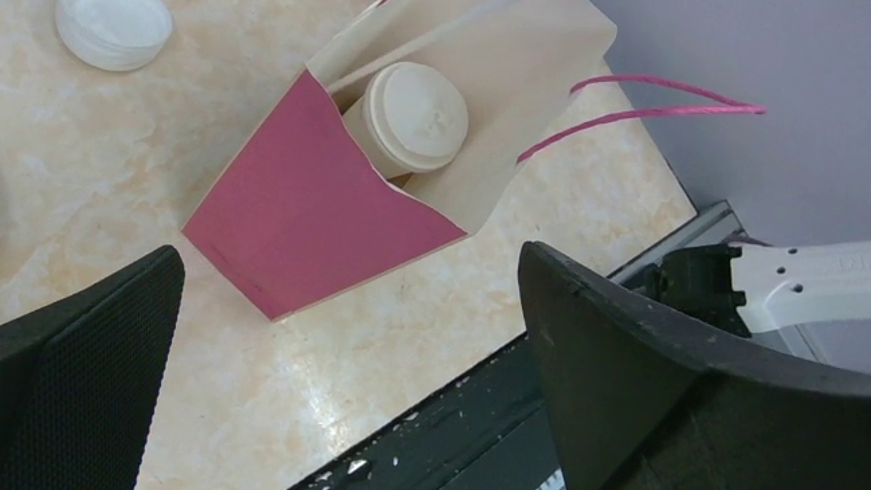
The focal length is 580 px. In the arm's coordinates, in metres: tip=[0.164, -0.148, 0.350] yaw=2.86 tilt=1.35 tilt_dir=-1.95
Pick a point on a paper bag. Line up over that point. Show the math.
Paper bag: pixel (303, 224)
Spot straight below the gripper: (162, 392)
Gap right in the image ≈ 0.045 m
Gap up in the image ≈ 0.076 m
Image right, in the arm's axes = (cos(yaw), sin(yaw)) = (cos(2.86), sin(2.86)) = (-0.961, 0.278)
Image up, in the arm's axes = (-sin(yaw), cos(yaw)) = (-0.278, -0.961)
Move = gap right * image right + gap up * image up = 0.045 * (-0.961, 0.278) + 0.076 * (-0.278, -0.961) = (-0.064, -0.061) m
New position = tip + move = (0.164, -0.148) + (-0.064, -0.061) = (0.100, -0.209) m
Length of the move = sqrt((-0.064)^2 + (-0.061)^2) = 0.088 m
Lined up already (within 0.02 m)? 0.088 >= 0.02, so no
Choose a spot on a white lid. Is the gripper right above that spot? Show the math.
White lid: pixel (418, 108)
Spot straight below the gripper: (162, 392)
Gap right in the image ≈ 0.143 m
Gap up in the image ≈ 0.201 m
Image right, in the arm's axes = (cos(yaw), sin(yaw)) = (cos(2.86), sin(2.86)) = (-0.961, 0.278)
Image up, in the arm's axes = (-sin(yaw), cos(yaw)) = (-0.278, -0.961)
Move = gap right * image right + gap up * image up = 0.143 * (-0.961, 0.278) + 0.201 * (-0.278, -0.961) = (-0.193, -0.153) m
New position = tip + move = (0.164, -0.148) + (-0.193, -0.153) = (-0.029, -0.301) m
Length of the move = sqrt((-0.193)^2 + (-0.153)^2) = 0.246 m
Lined up (within 0.02 m)? 0.246 >= 0.02, so no
